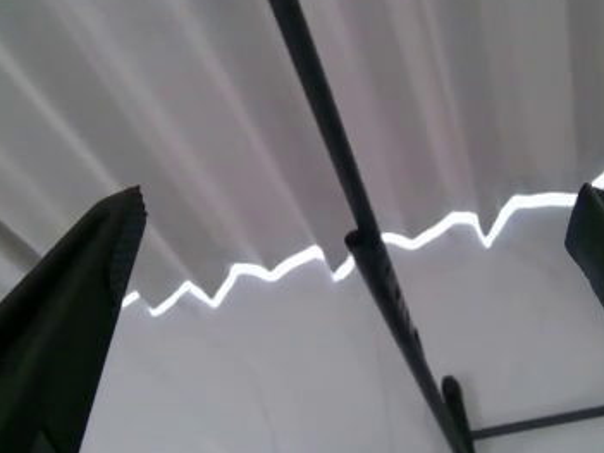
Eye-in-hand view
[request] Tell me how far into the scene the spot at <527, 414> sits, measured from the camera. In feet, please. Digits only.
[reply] 3.7
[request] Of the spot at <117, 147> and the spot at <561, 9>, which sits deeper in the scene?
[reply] spot at <117, 147>
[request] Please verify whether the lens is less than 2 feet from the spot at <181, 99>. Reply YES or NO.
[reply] NO
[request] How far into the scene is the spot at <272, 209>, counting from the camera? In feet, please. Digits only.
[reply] 4.6
